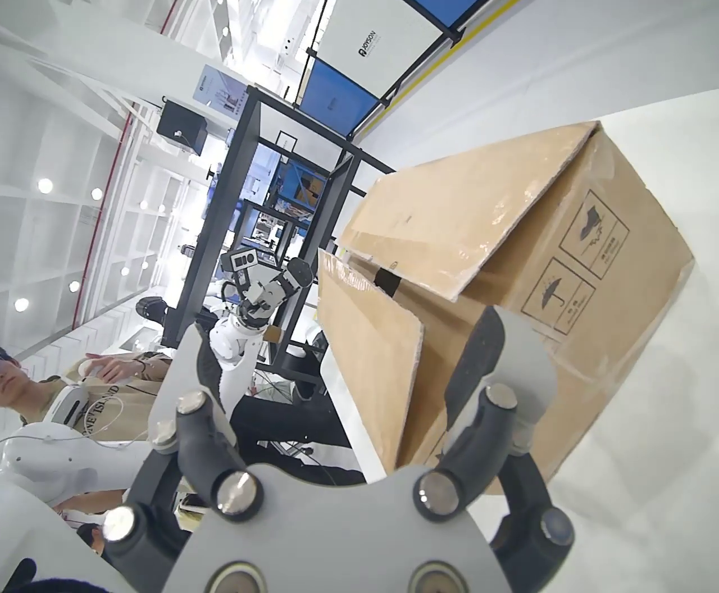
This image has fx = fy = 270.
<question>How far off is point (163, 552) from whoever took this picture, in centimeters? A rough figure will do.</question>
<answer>5 cm</answer>
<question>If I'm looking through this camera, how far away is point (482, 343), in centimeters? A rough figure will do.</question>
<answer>9 cm</answer>
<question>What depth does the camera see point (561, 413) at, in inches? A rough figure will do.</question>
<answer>8 in</answer>
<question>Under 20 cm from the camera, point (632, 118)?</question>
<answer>No</answer>
